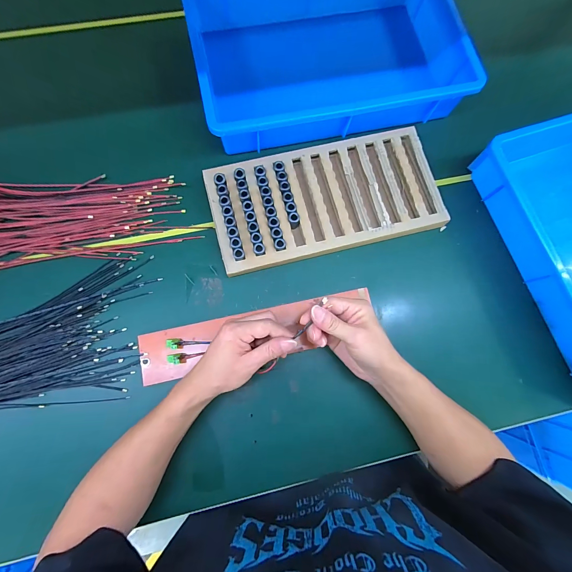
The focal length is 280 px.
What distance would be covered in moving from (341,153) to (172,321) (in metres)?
0.37

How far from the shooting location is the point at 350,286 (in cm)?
43.7

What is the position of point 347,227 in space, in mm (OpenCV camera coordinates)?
(95, -90, 435)

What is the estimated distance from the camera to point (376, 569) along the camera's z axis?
8.83 inches

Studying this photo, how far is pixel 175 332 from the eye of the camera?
413 mm

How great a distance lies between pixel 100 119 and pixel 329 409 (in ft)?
2.44

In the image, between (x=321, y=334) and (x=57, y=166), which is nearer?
(x=321, y=334)

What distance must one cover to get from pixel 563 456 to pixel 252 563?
0.96 metres

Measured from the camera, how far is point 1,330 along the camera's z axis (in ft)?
1.28

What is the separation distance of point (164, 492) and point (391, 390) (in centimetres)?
31.3

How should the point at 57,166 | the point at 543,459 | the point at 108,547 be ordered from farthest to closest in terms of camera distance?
1. the point at 543,459
2. the point at 57,166
3. the point at 108,547

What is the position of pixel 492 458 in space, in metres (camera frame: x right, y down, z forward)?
(0.245, 0.204, 0.336)

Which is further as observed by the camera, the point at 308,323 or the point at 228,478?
the point at 228,478

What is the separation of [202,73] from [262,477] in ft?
1.90

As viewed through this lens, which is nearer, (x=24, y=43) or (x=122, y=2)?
(x=24, y=43)

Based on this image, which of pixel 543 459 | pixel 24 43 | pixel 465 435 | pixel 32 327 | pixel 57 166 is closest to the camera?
pixel 465 435

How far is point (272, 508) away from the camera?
351 mm

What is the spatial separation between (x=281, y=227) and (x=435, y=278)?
258 millimetres

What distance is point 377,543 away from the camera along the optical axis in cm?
24.8

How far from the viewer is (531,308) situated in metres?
0.43

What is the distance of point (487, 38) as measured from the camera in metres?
0.59

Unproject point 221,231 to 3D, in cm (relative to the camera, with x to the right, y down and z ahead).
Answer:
(-9.7, -8.2, 42.6)

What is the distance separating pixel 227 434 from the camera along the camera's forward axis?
0.39 m
